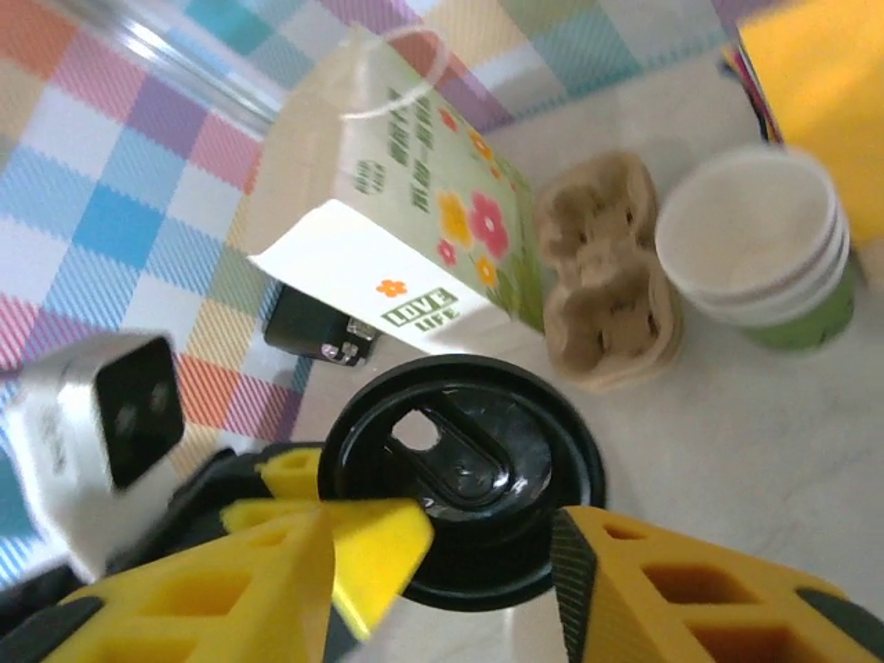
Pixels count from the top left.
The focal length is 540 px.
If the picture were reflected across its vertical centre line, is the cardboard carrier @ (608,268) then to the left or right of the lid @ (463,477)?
left
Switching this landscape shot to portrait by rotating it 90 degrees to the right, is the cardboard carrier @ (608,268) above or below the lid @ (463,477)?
below
